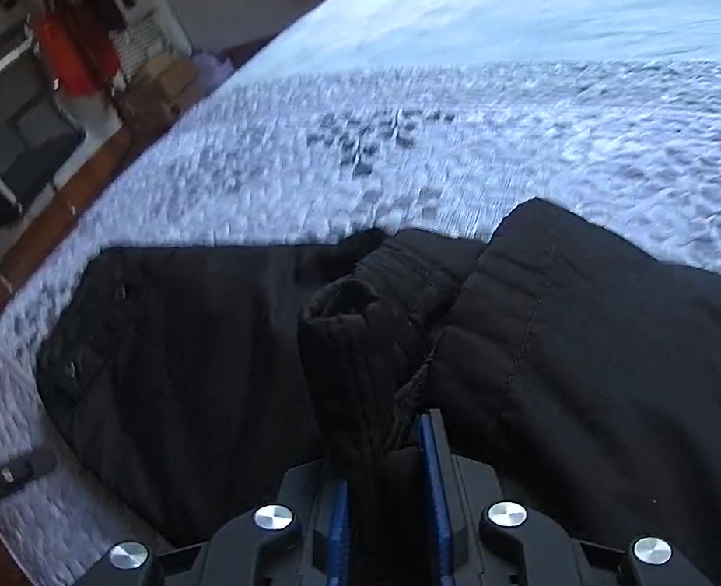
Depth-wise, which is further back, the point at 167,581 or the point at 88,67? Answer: The point at 88,67 is deeper.
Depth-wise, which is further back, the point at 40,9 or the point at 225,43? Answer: The point at 225,43 is deeper.
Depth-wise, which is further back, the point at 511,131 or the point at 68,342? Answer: The point at 511,131 is deeper.
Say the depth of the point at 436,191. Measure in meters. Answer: About 0.404m.
